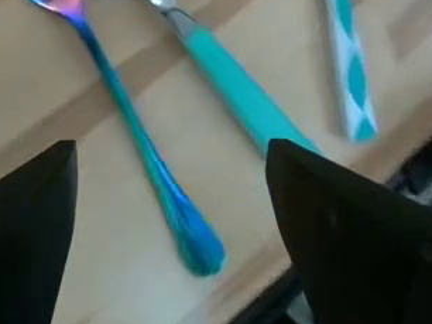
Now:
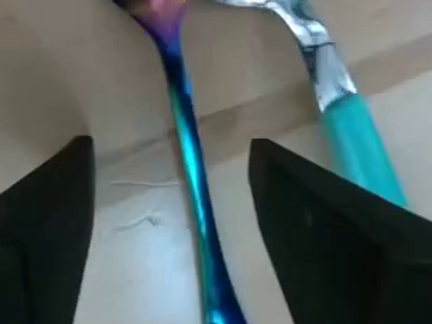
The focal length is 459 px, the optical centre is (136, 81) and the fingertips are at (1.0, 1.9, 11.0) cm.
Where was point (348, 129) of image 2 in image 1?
[204, 51]
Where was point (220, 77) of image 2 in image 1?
[120, 39]
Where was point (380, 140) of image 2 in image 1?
[231, 57]
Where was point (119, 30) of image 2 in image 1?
[51, 26]
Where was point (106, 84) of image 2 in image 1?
[53, 59]
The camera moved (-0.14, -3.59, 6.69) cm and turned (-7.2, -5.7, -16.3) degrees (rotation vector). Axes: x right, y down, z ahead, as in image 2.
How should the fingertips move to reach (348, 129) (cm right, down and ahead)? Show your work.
Same point in image 1: (204, 51)
Lens distortion: small
Without the rotation = (204, 51) rotated by (7.2, 5.7, 16.3) degrees = (267, 20)
Disparity in y = 20 - 129 = -109 px
Pixels from centre = 20 - 81 = -61 px
Depth = (focal length × move down - pixels from centre × move ahead) / disparity = (459 × (-3.59) - (-61) × 6.69) / (-109) = (-1647.81 - (-408.09)) / (-109) = -1239.72 / (-109) = 11.4 cm
Right of the camera = (x - centre x) × depth / focal length = (348 - 136) × 11.4 / 459 = 5.3 cm
Down from the camera = (y - centre y) × depth / focal length = (129 - 81) × 11.4 / 459 = 1.2 cm
Offset = (right, down, depth) - fingertips = (5.3, 1.2, 11.4) - (1.0, 1.9, 11.0) = (4.3, -0.7, 0.4) cm
Between the fingers? maybe
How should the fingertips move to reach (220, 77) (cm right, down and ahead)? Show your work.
Same point in image 1: (120, 39)
Lens distortion: small
Without the rotation = (120, 39) rotated by (7.2, 5.7, 16.3) degrees = (186, -16)
Disparity in y = -16 - 77 = -93 px
Pixels from centre = -16 - 81 = -97 px
Depth = (focal length × move down - pixels from centre × move ahead) / disparity = (459 × (-3.59) - (-97) × 6.69) / (-93) = (-1647.81 - (-648.93)) / (-93) = -998.88 / (-93) = 10.7 cm
Right of the camera = (x - centre x) × depth / focal length = (220 - 136) × 10.7 / 459 = 2.0 cm
Down from the camera = (y - centre y) × depth / focal length = (77 - 81) × 10.7 / 459 = -0.1 cm
Offset = (right, down, depth) - fingertips = (2.0, -0.1, 10.7) - (1.0, 1.9, 11.0) = (1.0, -2.0, -0.3) cm
Between the fingers? no
